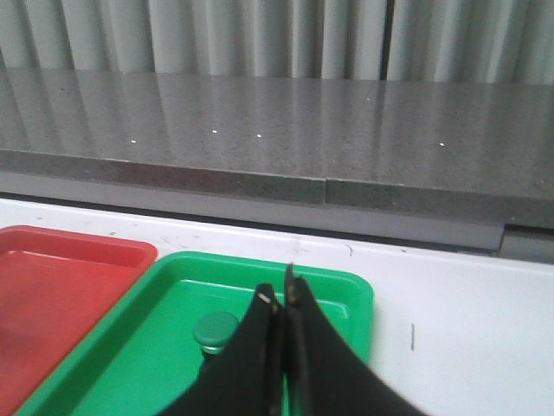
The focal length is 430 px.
Compare the depth of point [491, 253] and point [232, 61]; which is closer to the camera?
Point [491, 253].
Farther one, point [202, 224] or point [453, 354]?
Point [202, 224].
Can you tell how far point [406, 390] is from the camera in mm? A rough figure will do.
381 mm.
Which is at less depth: point [518, 85] or point [513, 375]?
Point [513, 375].
How much is the distance from point [491, 253] to point [202, 224] in mm? A rough figure will do.
404 mm.
Say how far point [232, 61] is from point [513, 375]. I need it in mm. A rough figure will do.
967 mm.
